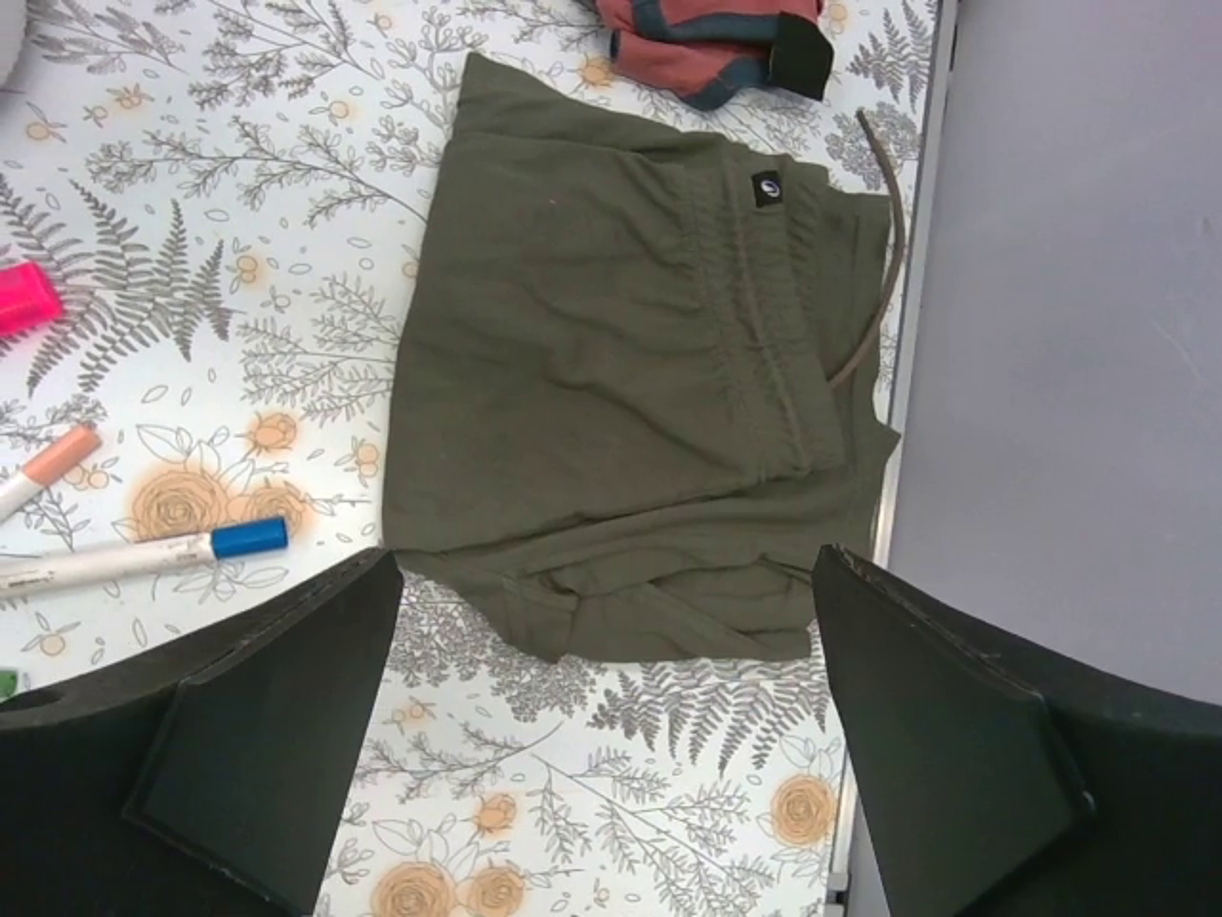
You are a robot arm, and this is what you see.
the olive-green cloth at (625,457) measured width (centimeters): 27.8
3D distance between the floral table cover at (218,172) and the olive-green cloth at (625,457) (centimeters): 24.5
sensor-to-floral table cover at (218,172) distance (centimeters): 36.4
